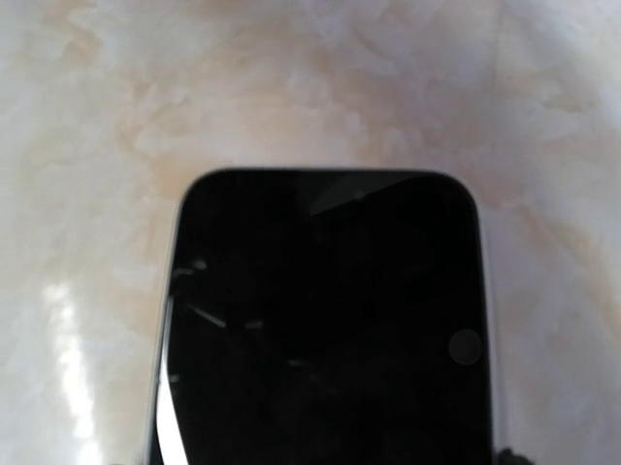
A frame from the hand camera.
How much farther the spot at pixel column 361, row 41 is than the spot at pixel column 532, row 330 from the camera: 3.3 centimetres.
The range from the camera to the spot at pixel column 614, row 191 is 13.0 centimetres.
The real-world distance between the spot at pixel column 240, row 36 and the spot at pixel column 532, row 330 is approximately 11.8 centimetres.
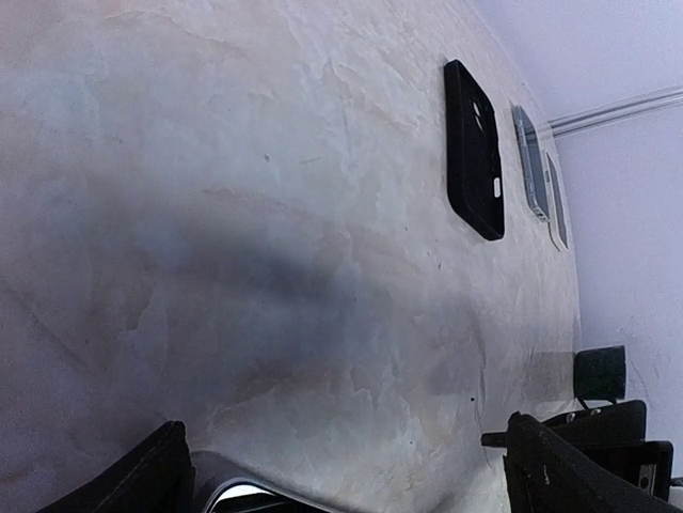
How much farther the spot at pixel column 598, row 375 is than the spot at pixel column 533, row 400 from the camera: 14.0 centimetres.
The range from the camera to the spot at pixel column 492, row 253 is 28.8 centimetres.
The real-world distance between the spot at pixel column 492, row 253 and the spot at pixel column 208, row 298 is approximately 24.0 centimetres.
